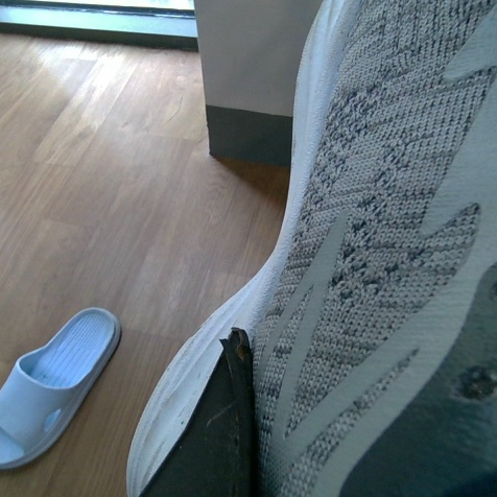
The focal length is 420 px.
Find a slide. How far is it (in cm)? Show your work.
Pixel: (47, 387)
Edges: (13, 367), (77, 409)
Apparent size = sqrt((77 - 13)^2 + (409 - 367)^2) = 77 px
Physical size ≈ 9.8 cm
Depth = focal length * physical size / apparent size = 420 * 9.8 / 77 = 53.5 cm
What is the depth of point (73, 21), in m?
0.986
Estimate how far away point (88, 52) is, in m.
1.009
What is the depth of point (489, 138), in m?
0.072
